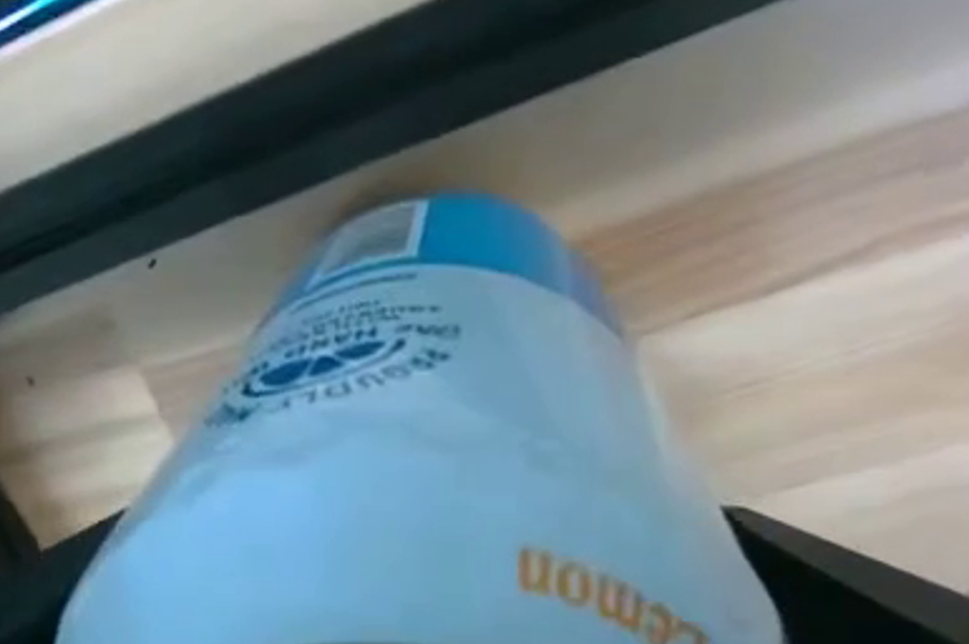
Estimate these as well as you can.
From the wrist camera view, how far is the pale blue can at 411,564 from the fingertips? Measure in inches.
2.2 inches
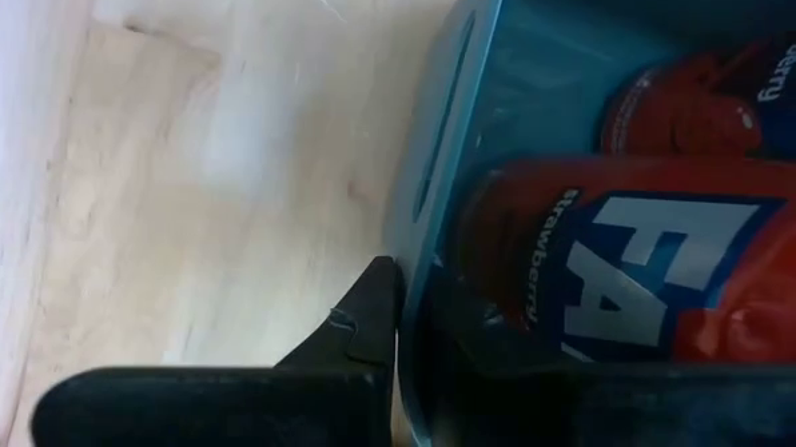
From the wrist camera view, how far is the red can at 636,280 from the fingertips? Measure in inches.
1.9 inches
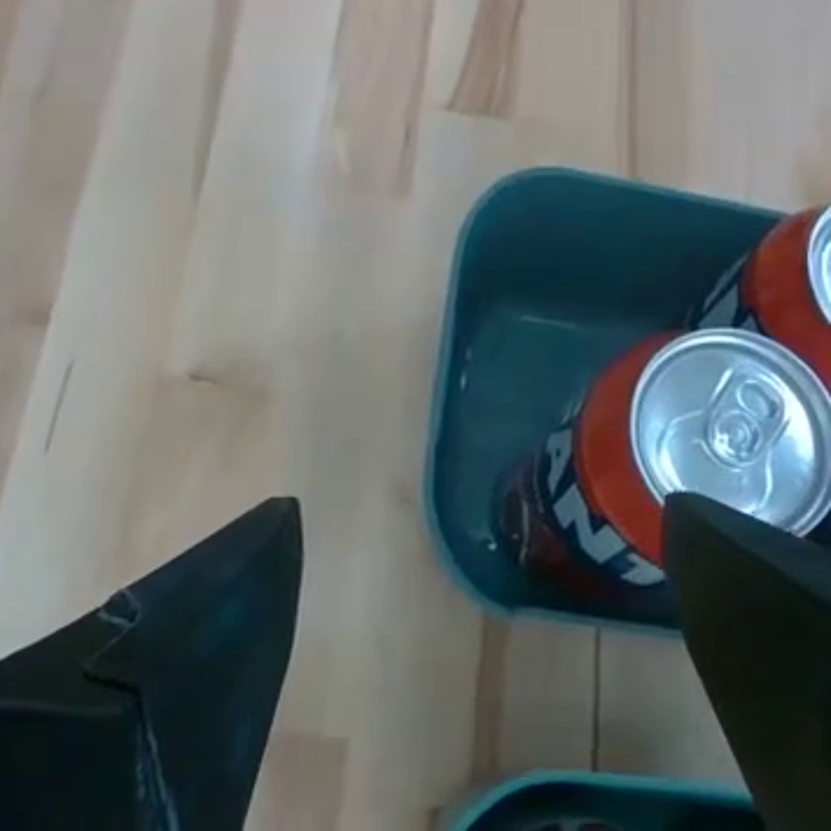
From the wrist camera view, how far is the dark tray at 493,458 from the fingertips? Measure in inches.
7.3 inches
